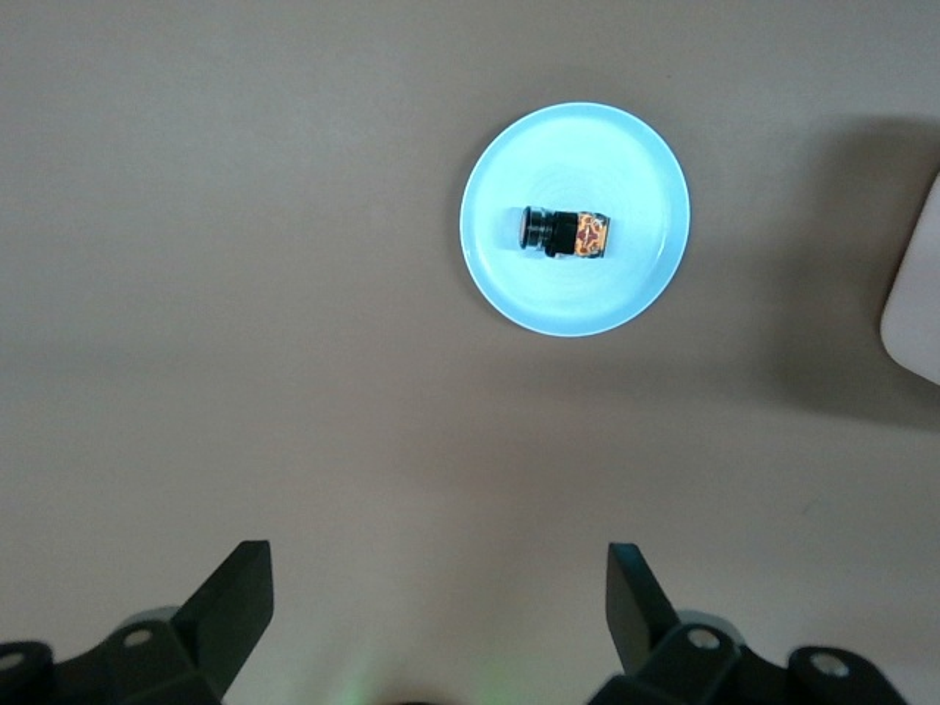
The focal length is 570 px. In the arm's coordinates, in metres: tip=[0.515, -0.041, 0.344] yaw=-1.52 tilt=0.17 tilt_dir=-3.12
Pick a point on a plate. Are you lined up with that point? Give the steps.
Plate: pixel (507, 287)
Where the gripper would land: (464, 327)
Offset right in the image: about 0.038 m
Offset up in the image: about 0.036 m
Image right, in the arm's axes = (cos(yaw), sin(yaw)) = (cos(-1.52), sin(-1.52)) = (0.051, -0.999)
Image up, in the arm's axes = (-sin(yaw), cos(yaw)) = (0.999, 0.051)
Move = offset right * image right + offset up * image up = 0.038 * (0.051, -0.999) + 0.036 * (0.999, 0.051) = (0.038, -0.036) m
Target = tip + move = (0.515, -0.041) + (0.038, -0.036) = (0.553, -0.077) m
Distance to move = sqrt(0.038^2 + (-0.036)^2) = 0.052 m
Lined up (within 0.02 m)? 0.052 >= 0.02, so no
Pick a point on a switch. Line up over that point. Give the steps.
Switch: pixel (566, 232)
Where the gripper would land: (464, 327)
Offset right in the image: about 0.083 m
Offset up in the image: about 0.082 m
Image right, in the arm's axes = (cos(yaw), sin(yaw)) = (cos(-1.52), sin(-1.52)) = (0.051, -0.999)
Image up, in the arm's axes = (-sin(yaw), cos(yaw)) = (0.999, 0.051)
Move = offset right * image right + offset up * image up = 0.083 * (0.051, -0.999) + 0.082 * (0.999, 0.051) = (0.086, -0.079) m
Target = tip + move = (0.515, -0.041) + (0.086, -0.079) = (0.601, -0.120) m
Distance to move = sqrt(0.086^2 + (-0.079)^2) = 0.117 m
Lined up already (within 0.02 m)? 0.117 >= 0.02, so no
